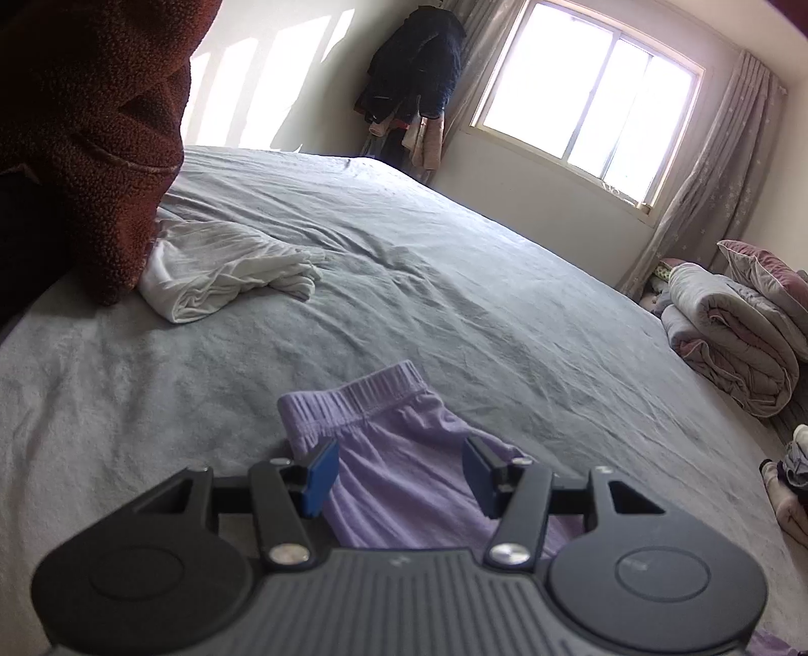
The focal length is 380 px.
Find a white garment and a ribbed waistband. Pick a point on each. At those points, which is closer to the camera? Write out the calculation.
White garment: pixel (189, 254), depth ≈ 30.3 cm
Ribbed waistband: pixel (304, 411), depth ≈ 18.4 cm
Compare the depths: 18.4 < 30.3
Answer: ribbed waistband
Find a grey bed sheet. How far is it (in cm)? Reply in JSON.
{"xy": [116, 397], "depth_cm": 16.9}
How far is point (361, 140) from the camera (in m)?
2.42
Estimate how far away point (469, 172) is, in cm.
239.0
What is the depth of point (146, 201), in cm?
25.6
